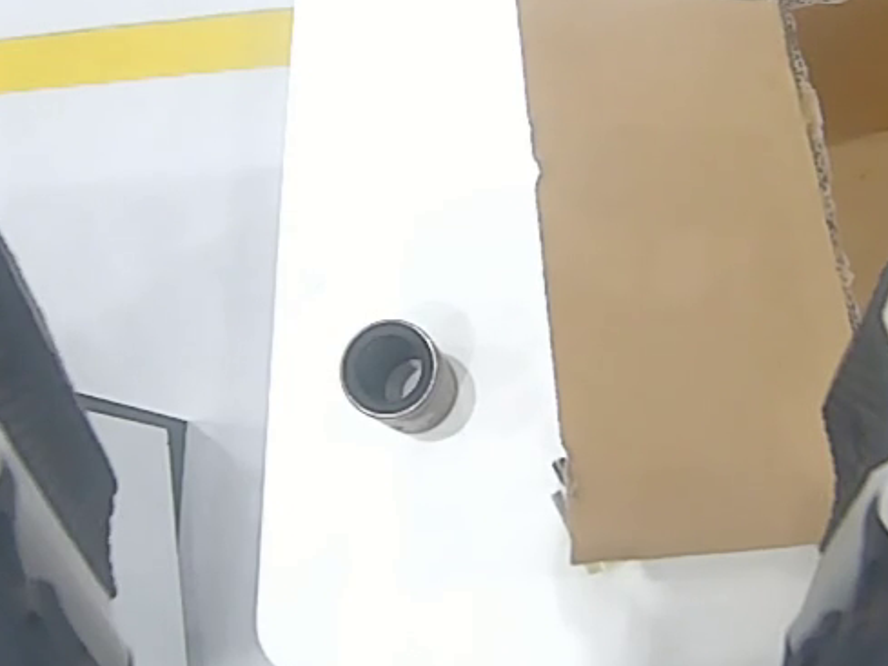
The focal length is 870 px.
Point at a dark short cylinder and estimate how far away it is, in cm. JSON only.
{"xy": [396, 376], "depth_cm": 44.3}
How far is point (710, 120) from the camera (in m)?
0.35
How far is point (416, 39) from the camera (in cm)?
58.7
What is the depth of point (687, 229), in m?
0.33
